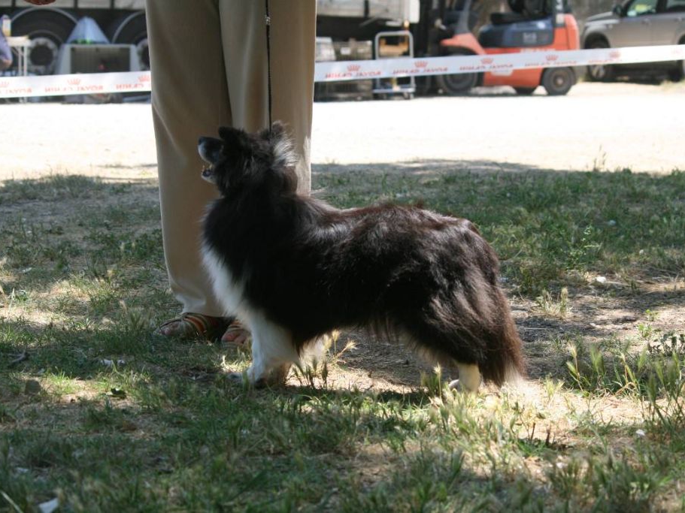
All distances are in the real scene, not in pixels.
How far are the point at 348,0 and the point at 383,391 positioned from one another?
1631cm

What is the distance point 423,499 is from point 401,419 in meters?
0.68

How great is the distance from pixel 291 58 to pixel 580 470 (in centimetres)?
220

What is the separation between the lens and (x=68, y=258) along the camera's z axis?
5689 millimetres

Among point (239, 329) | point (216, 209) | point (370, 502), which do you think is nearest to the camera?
point (370, 502)

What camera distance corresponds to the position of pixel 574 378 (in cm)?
356

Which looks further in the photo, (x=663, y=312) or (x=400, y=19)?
(x=400, y=19)

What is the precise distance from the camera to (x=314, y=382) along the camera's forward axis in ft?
12.3

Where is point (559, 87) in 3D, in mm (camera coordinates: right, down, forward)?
(4651, -3633, 18940)

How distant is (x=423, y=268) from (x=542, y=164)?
6.36m

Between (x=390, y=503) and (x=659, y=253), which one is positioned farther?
(x=659, y=253)

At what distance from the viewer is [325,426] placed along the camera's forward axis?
304 cm

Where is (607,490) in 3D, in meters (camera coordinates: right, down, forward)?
(0.76, 0.67, 2.54)

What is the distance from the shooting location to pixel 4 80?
46.4 feet

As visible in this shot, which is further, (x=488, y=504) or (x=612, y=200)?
(x=612, y=200)

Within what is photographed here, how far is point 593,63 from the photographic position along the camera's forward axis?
60.1 feet

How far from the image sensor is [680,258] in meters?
5.29

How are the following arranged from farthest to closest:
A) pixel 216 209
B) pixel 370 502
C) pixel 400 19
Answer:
1. pixel 400 19
2. pixel 216 209
3. pixel 370 502

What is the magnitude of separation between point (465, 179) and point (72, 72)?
11481 mm

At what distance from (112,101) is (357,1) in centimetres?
578

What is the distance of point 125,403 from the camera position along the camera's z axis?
3423mm

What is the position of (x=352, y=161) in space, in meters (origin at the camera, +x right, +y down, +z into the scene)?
(0.11, -1.03, 9.62)

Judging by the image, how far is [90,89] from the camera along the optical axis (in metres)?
14.5
